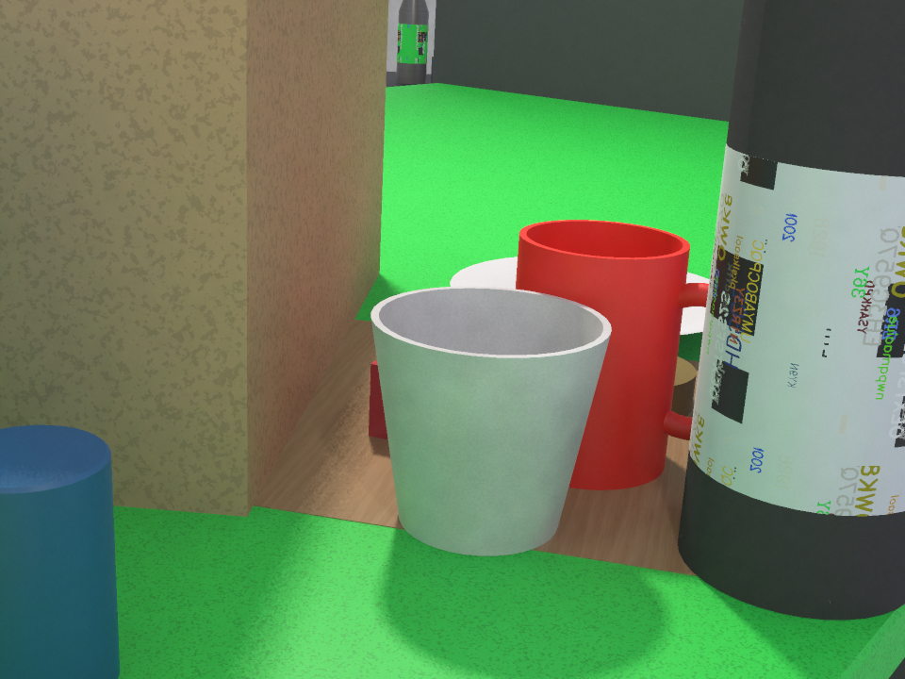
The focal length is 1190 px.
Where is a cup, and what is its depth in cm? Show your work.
Pixel: (485, 411)
Opposite edges: (386, 421), (586, 421)
Size in pixels = 586 − 386 = 200 px
Real size ≈ 7.5 cm
Depth = focal length × real size ÷ size in pixels = 1190 × 7.5 ÷ 200 = 44.6 cm
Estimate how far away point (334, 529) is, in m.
0.46
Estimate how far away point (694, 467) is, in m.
0.44
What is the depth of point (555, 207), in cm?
107.5
